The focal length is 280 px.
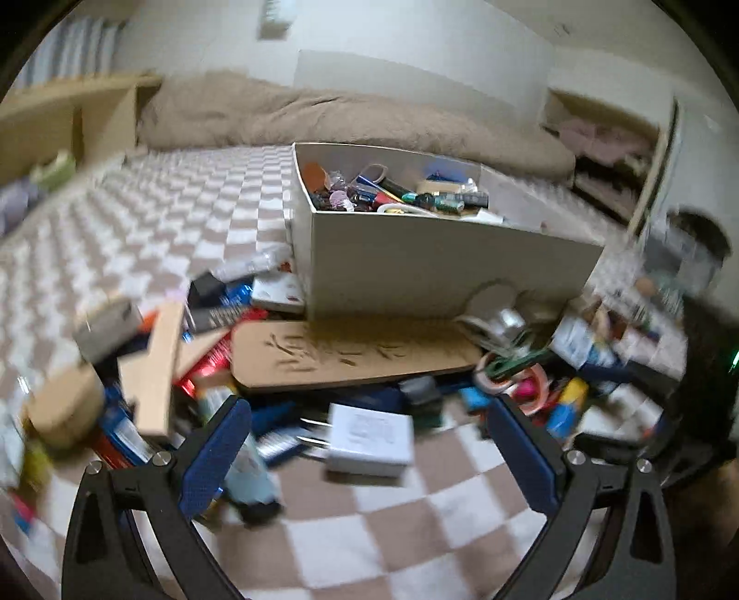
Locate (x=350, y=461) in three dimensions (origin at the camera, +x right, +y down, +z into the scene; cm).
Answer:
(-0.8, 7.5, 13.3)

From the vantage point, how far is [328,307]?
0.18 meters

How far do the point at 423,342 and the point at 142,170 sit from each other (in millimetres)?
778

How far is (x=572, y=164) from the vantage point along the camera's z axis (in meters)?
1.00

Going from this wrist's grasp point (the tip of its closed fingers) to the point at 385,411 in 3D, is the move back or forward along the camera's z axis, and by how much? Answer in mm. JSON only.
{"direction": "forward", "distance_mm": 33}

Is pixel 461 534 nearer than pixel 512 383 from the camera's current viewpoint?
Yes

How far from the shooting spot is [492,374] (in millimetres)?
191

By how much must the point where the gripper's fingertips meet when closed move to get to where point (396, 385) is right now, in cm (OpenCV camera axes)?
(1.9, 0.9, 4.3)

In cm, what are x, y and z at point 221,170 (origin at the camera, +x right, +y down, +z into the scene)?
(-33.4, -33.5, 52.7)

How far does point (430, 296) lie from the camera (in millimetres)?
195

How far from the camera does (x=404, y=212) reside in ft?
0.80

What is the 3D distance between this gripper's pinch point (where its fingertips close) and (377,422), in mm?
33

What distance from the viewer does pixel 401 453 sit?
13.8cm

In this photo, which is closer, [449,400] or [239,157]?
[449,400]

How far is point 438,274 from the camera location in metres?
0.18

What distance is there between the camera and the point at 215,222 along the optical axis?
0.35 meters

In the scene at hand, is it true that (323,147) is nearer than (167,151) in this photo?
Yes

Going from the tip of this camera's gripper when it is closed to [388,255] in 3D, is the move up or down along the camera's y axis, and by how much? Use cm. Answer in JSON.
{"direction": "up", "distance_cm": 7.0}

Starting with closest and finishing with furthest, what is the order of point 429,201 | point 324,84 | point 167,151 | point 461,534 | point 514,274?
point 461,534, point 514,274, point 429,201, point 167,151, point 324,84

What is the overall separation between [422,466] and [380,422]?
0.04 metres

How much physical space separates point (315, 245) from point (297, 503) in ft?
0.45

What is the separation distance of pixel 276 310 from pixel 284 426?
0.283ft

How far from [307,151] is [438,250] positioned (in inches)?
10.43

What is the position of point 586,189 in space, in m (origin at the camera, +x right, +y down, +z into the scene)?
(1.171, -0.679, 1.057)

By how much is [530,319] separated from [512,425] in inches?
6.70

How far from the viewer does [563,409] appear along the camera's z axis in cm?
17.5

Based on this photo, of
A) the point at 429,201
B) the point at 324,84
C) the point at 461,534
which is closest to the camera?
the point at 461,534
